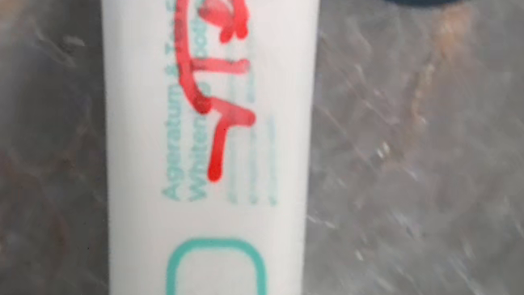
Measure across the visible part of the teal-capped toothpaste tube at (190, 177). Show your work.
Physical size ≈ 3.3 cm
Edge pixels: (107, 177), (306, 177)
Size in pixels = 306 - 107 = 199 px
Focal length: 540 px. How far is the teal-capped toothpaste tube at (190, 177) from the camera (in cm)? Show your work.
Depth = focal length × physical size / size in pixels = 540 × 3.3 / 199 = 9.0 cm
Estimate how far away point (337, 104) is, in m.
0.14
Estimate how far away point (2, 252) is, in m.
0.11
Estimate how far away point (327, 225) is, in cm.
13.3
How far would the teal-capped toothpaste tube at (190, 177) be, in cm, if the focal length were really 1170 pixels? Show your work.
Depth = focal length × physical size / size in pixels = 1170 × 3.3 / 199 = 19.4 cm
